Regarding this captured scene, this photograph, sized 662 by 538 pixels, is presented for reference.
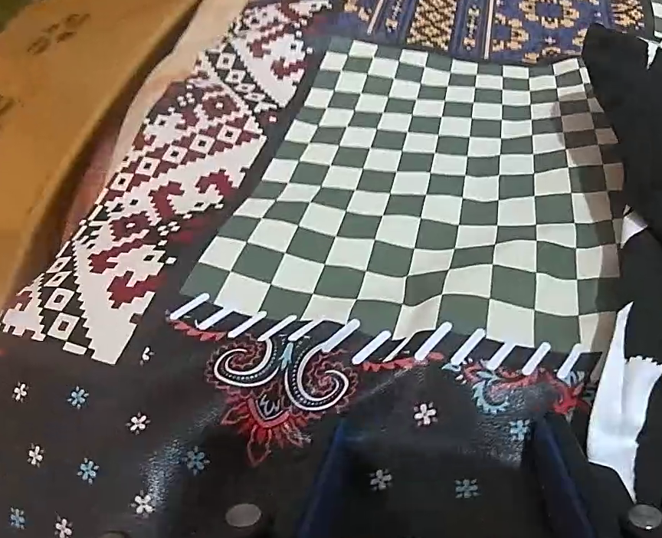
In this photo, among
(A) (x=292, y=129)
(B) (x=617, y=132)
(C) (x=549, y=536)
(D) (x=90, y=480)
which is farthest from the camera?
(A) (x=292, y=129)

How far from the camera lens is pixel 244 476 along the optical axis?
0.114 metres

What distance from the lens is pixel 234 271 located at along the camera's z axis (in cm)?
16.0

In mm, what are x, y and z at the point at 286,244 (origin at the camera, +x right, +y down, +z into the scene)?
(-16, -9, 172)

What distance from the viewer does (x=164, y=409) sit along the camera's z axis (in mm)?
122

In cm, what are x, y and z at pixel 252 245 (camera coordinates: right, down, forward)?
(-2.9, -0.9, 16.9)

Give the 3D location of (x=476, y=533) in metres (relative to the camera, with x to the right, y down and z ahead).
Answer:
(0.032, 0.063, 0.095)

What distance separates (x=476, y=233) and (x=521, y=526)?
4.28 inches

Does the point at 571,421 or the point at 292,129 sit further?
the point at 292,129

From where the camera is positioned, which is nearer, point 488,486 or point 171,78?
point 488,486

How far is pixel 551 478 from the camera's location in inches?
3.39

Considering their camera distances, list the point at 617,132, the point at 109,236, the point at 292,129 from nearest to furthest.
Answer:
the point at 617,132, the point at 109,236, the point at 292,129

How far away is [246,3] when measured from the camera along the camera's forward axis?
29.3 centimetres

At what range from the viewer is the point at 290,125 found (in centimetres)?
22.8

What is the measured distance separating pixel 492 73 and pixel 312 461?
22.9 cm

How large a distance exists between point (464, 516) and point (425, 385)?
3.7cm

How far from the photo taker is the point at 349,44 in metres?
0.257

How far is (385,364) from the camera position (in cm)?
13.1

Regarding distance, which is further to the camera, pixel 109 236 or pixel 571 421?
pixel 109 236

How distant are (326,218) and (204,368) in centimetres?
7.9

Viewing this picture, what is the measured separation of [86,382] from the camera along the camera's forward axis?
0.415ft

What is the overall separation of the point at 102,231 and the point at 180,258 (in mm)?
49

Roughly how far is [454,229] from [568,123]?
88 mm
